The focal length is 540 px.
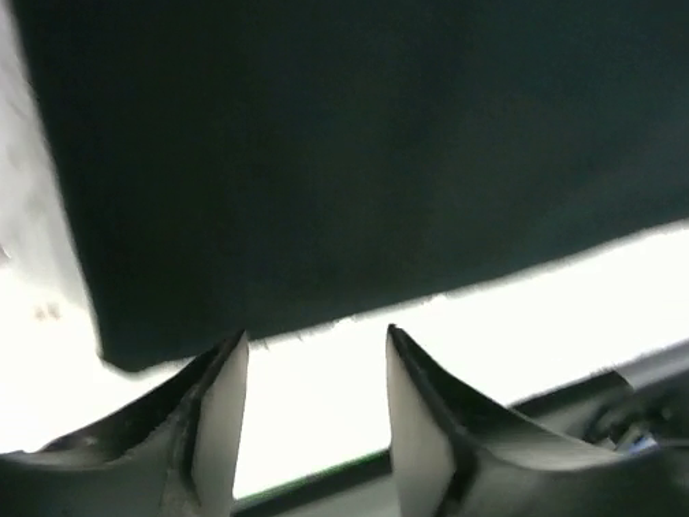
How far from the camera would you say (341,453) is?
0.27 meters

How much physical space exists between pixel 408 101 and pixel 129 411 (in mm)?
108

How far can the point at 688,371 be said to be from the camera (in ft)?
1.45

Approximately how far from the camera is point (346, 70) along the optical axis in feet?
0.45

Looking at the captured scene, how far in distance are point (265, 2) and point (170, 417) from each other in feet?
0.29

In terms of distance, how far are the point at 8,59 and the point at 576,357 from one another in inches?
12.78

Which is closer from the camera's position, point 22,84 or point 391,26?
point 22,84

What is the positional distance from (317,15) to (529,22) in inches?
2.58

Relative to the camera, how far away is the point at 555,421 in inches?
15.23

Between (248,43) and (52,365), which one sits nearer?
(248,43)

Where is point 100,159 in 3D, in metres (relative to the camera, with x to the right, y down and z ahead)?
(-0.056, -0.023, 0.121)

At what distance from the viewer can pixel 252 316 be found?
0.554 feet

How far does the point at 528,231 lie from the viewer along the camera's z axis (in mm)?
214

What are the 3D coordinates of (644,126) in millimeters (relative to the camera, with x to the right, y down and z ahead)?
(112, -49, 207)

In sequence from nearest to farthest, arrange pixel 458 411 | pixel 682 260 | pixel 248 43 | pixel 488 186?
1. pixel 458 411
2. pixel 248 43
3. pixel 488 186
4. pixel 682 260

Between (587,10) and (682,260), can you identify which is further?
(682,260)

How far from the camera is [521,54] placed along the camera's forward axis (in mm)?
159

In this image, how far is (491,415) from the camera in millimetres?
88

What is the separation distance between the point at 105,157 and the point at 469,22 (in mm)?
99

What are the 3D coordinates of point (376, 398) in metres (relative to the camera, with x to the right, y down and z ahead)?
(0.015, 0.067, 0.253)

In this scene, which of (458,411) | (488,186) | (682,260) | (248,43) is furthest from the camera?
(682,260)

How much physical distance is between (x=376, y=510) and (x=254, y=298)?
227 millimetres

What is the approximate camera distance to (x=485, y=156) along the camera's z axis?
178mm
